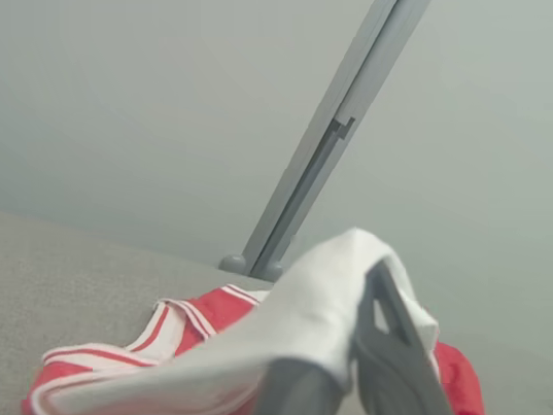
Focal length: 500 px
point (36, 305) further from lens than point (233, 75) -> No
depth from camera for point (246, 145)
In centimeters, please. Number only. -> 69.9
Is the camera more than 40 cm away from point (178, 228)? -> Yes
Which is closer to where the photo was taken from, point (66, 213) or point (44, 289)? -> point (44, 289)
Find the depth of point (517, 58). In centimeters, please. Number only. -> 73.6
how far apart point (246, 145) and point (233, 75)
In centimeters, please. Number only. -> 9.5
